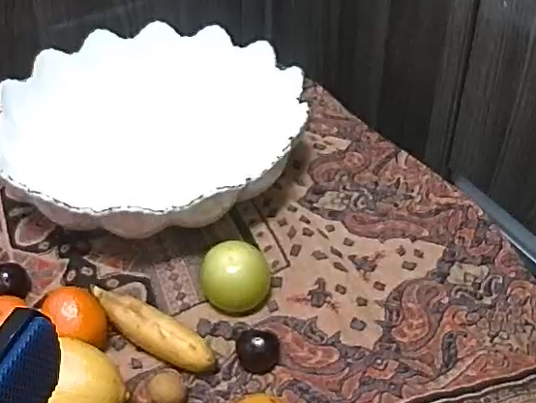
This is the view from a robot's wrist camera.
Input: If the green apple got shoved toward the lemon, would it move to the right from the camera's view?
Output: no
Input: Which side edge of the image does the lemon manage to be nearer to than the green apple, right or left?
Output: left
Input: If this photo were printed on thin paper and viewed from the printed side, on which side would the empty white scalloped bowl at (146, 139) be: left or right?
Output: left
